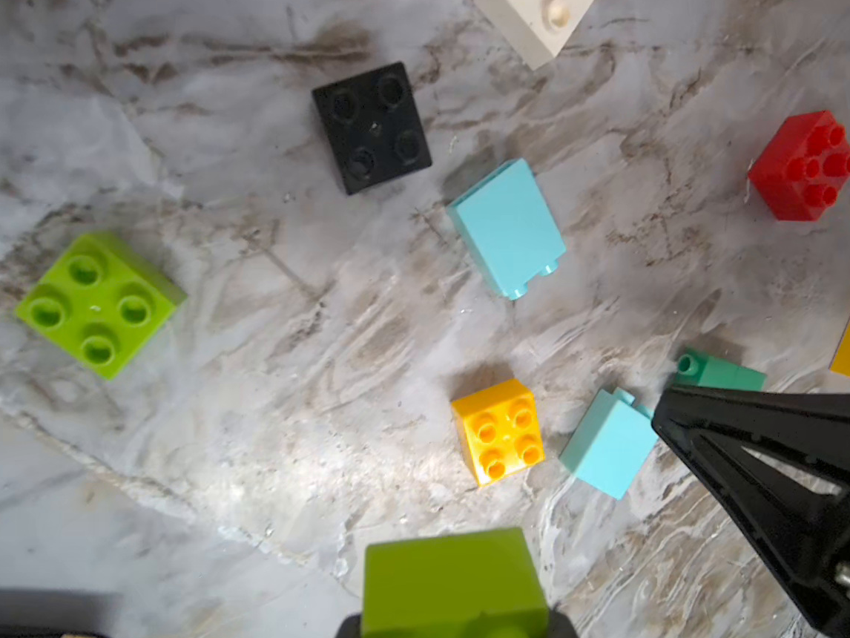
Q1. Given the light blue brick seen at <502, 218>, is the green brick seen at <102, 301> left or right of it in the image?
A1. left

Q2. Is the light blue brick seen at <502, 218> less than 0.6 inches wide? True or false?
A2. false

